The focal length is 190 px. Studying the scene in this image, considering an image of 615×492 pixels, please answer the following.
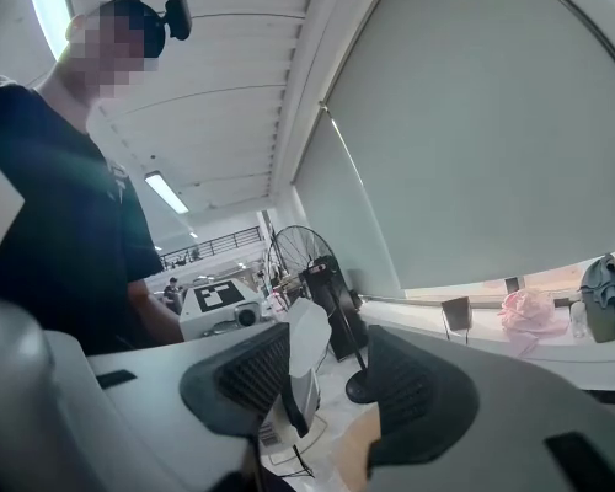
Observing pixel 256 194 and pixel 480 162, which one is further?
pixel 256 194

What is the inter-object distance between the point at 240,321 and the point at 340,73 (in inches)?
77.24

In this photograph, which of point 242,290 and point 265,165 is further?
point 265,165

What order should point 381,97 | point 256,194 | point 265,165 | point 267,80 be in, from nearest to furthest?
point 381,97
point 267,80
point 265,165
point 256,194

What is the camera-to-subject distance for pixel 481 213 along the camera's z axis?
0.704 metres

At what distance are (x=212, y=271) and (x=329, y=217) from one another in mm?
3990

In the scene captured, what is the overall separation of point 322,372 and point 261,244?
3.980 m

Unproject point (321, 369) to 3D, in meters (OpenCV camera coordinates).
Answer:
(0.123, 1.351, 1.836)

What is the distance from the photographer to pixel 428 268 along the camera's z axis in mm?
1131

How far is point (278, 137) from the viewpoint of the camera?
231.0 centimetres

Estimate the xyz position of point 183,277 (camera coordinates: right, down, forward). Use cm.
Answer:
(-340.9, 88.7, 472.6)

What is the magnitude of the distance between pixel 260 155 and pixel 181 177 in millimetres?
1203

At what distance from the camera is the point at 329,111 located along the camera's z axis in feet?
5.273

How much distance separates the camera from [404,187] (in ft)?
3.700

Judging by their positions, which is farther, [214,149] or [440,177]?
[214,149]

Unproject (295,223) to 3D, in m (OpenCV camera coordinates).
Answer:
(-0.204, -0.389, 3.176)

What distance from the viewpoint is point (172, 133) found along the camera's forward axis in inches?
63.55

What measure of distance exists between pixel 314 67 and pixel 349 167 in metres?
1.015

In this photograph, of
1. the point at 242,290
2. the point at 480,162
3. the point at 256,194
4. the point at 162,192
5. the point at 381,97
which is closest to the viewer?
the point at 242,290

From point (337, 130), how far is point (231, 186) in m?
2.242

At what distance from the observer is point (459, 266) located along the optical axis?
902 mm

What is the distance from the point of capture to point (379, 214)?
145.3 centimetres

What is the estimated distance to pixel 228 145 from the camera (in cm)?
217.4
